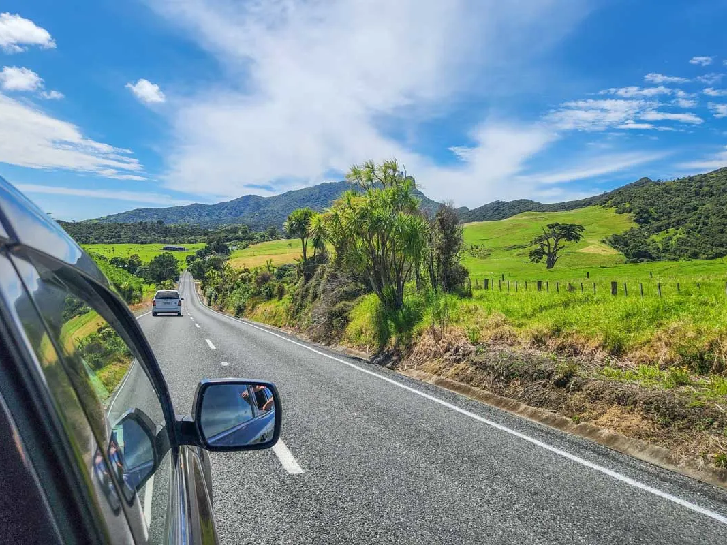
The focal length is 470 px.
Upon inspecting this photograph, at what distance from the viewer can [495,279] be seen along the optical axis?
45663 mm

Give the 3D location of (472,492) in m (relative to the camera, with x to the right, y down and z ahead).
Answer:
(0.90, 1.82, 3.88)

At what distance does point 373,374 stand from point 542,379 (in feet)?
11.2

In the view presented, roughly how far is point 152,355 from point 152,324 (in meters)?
21.3

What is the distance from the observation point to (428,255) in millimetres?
16624

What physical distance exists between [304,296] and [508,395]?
16.5m

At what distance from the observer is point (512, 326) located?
369 inches

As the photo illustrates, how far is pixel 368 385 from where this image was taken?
26.3 feet

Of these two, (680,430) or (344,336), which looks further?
(344,336)

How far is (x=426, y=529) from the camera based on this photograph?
330 centimetres

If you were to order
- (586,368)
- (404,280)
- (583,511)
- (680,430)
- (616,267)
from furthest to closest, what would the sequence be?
(616,267)
(404,280)
(586,368)
(680,430)
(583,511)

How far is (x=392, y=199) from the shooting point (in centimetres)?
1314

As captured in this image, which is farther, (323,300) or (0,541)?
(323,300)

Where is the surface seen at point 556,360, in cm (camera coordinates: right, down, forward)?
(294, 135, 718)

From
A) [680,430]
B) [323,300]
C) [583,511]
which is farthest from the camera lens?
[323,300]

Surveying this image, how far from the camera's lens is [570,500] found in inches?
148

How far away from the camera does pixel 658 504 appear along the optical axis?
147 inches

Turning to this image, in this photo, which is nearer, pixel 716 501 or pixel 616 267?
pixel 716 501

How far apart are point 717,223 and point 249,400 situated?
99.3 m

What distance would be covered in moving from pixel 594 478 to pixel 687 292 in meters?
8.38

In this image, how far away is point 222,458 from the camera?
4.78 metres

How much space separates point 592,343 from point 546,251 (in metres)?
73.8

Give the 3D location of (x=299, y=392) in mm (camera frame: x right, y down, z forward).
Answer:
(-1020, 1904, 7437)
